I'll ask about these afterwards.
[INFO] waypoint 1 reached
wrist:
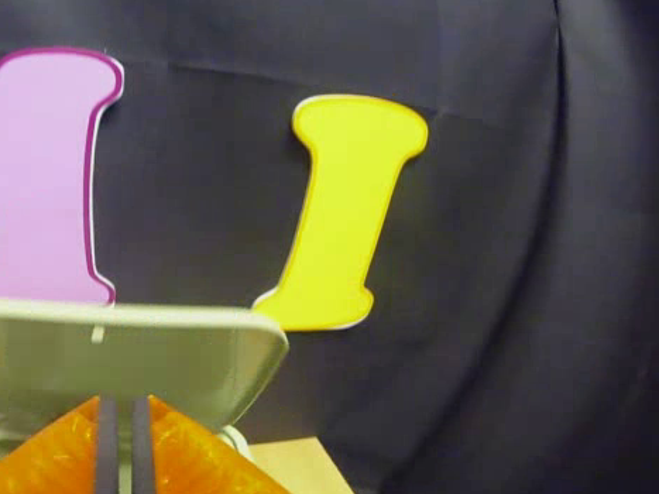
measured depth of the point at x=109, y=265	16 inches
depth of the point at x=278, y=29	15 inches
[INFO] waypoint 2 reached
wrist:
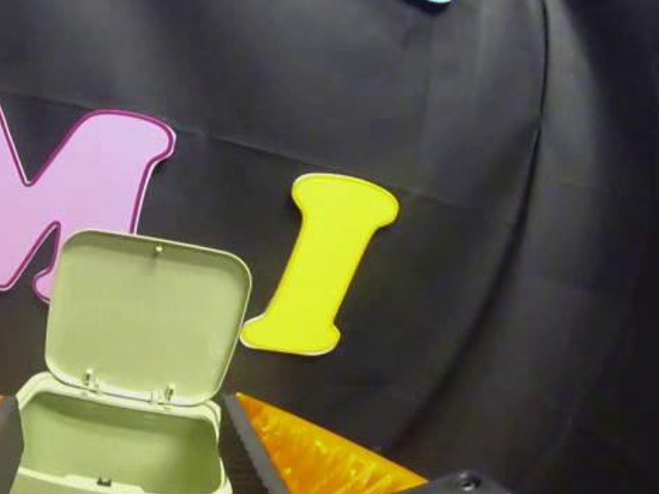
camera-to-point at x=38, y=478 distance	9 inches
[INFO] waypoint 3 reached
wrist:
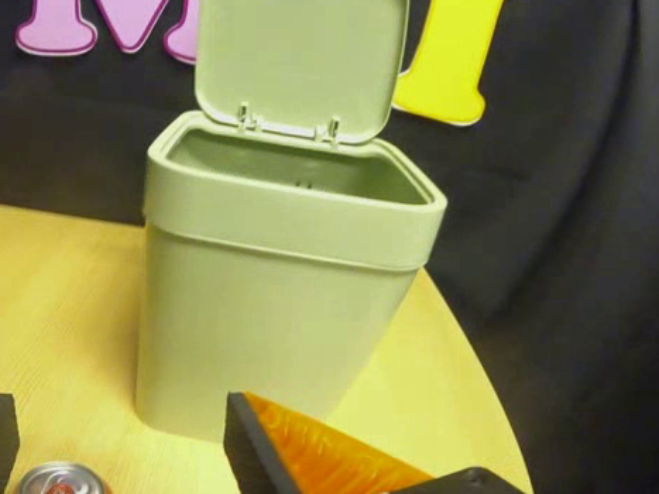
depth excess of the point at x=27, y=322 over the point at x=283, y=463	13 inches
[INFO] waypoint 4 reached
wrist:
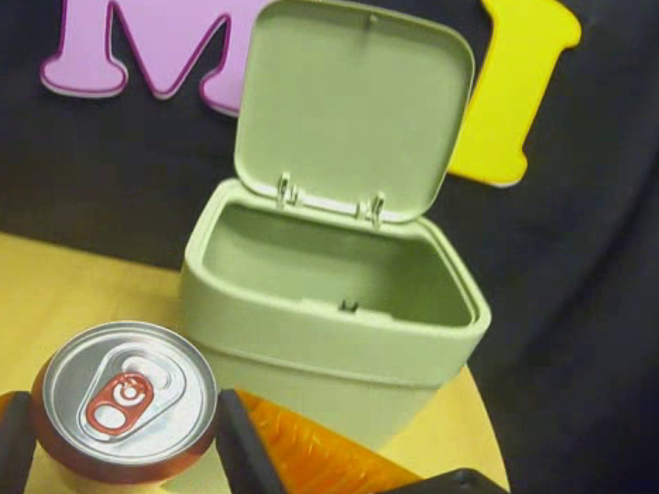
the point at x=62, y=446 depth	4 inches
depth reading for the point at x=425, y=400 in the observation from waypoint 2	32 inches
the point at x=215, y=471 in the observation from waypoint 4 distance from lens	13 inches
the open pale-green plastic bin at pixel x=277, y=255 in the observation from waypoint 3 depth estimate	11 inches
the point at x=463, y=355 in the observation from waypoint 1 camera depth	27 inches
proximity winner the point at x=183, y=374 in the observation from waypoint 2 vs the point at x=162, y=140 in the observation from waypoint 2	the point at x=183, y=374 in the observation from waypoint 2
